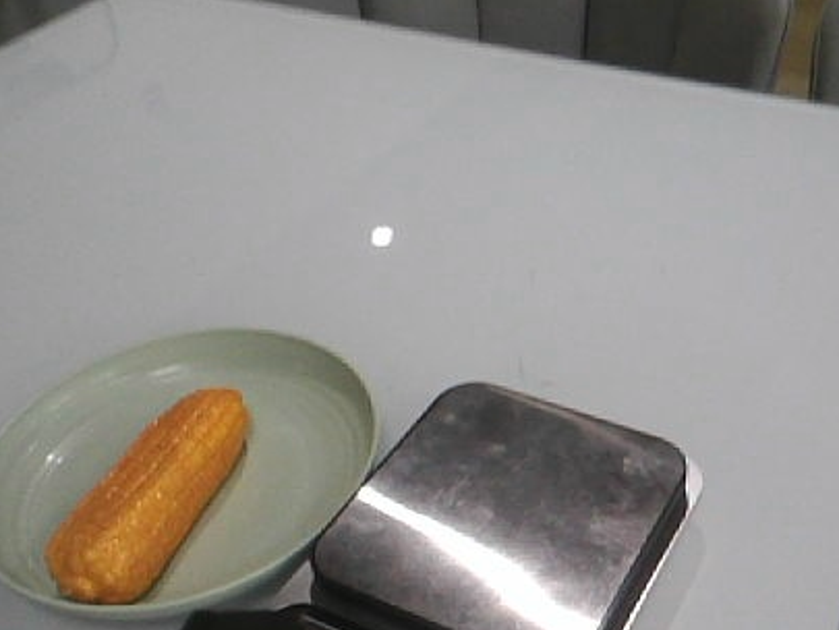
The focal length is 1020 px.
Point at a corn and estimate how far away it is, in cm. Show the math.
Position in the image: (123, 535)
Edge pixels: (70, 595), (243, 400)
Span in pixels = √((243 − 70)² + (595 − 400)²) = 261 px
Physical span ≈ 12.7 cm
Distance from the camera = focal length × physical span ÷ span in pixels = 1020 × 12.7 ÷ 261 = 49.6 cm
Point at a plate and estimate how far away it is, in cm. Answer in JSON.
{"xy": [311, 444], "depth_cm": 54.1}
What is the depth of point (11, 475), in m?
0.517
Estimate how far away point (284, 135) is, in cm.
83.3
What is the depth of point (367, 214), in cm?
73.8
